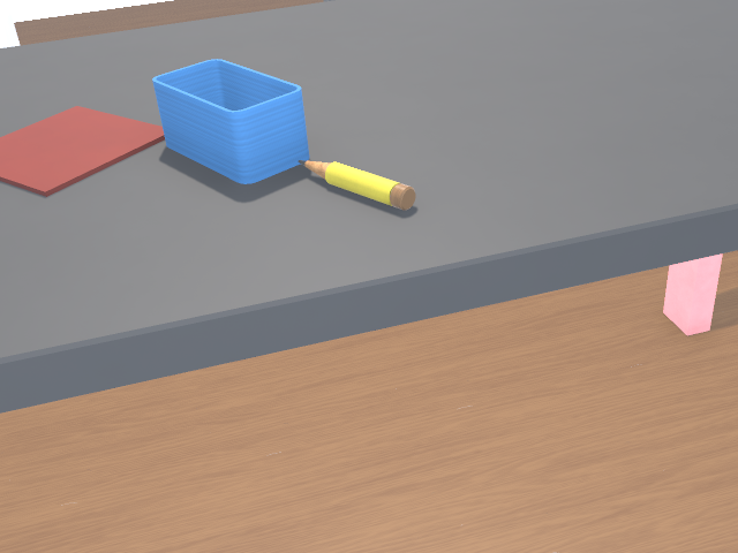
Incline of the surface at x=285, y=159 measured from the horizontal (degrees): 90°
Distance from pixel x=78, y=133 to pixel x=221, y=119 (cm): 15 cm
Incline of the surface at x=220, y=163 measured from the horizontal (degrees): 90°
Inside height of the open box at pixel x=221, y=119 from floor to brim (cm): 4 cm
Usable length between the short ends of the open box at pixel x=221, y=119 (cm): 10 cm
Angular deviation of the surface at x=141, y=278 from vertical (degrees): 90°
